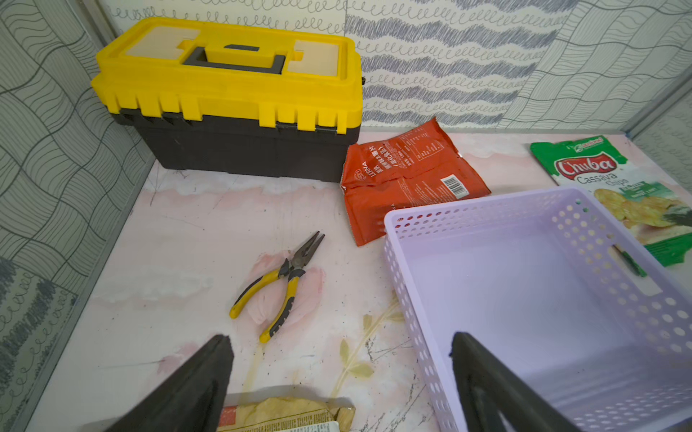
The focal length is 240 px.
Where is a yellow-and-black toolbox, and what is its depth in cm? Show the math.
Position in the image: (239, 99)
Edges: (92, 85), (361, 113)
Size in pixels = √((361 − 92)² + (113 − 85)²) = 270 px
Actual size ≈ 34.6 cm
Depth = focal length × actual size / size in pixels = 240 × 34.6 / 270 = 30.8 cm
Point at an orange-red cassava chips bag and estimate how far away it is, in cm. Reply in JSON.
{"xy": [404, 171], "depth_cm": 46.4}
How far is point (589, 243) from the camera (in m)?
0.373
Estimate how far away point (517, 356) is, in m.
0.308
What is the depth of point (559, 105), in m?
0.593
